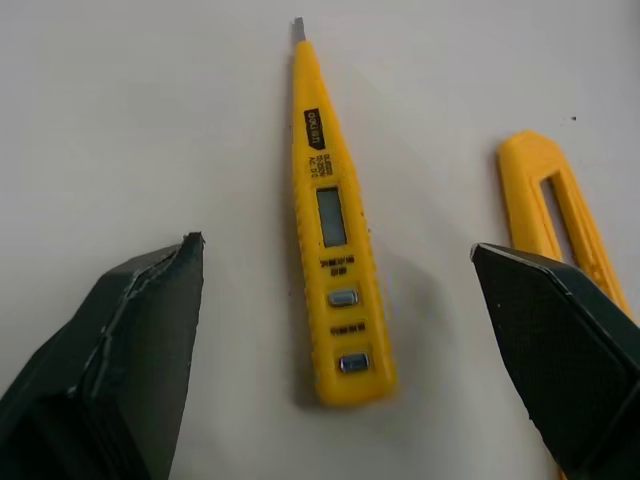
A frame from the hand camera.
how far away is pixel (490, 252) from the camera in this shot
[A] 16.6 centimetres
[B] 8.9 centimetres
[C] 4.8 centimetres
B
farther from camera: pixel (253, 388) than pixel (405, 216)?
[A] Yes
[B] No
B
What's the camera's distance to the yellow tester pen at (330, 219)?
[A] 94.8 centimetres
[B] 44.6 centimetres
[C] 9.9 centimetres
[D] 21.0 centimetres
C
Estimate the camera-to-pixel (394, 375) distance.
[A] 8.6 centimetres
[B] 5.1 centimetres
A
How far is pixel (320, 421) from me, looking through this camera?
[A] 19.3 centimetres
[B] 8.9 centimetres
B
